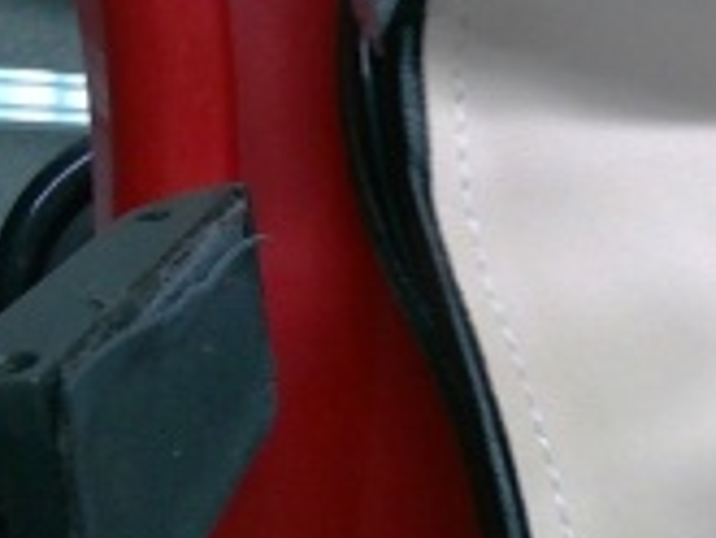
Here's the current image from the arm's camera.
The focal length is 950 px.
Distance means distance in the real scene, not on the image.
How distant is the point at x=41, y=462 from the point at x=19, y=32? 141.9 centimeters.
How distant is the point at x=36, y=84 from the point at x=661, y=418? 133.4 centimeters.
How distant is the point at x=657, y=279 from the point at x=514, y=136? 2.5 centimeters.
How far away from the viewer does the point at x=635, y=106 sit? 12.0 centimeters.
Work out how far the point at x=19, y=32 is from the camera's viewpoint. 138.8 centimeters.
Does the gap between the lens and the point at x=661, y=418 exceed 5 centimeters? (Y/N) Y.
